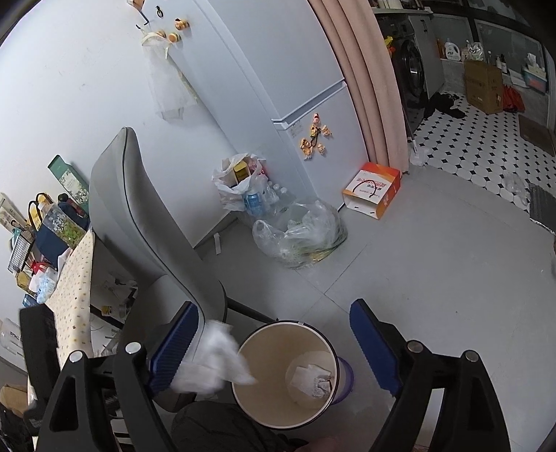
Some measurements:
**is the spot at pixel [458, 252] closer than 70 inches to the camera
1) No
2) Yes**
2

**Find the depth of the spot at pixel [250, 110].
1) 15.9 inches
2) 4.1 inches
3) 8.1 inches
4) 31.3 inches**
4

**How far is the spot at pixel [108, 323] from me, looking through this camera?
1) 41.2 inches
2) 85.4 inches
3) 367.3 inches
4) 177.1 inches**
1

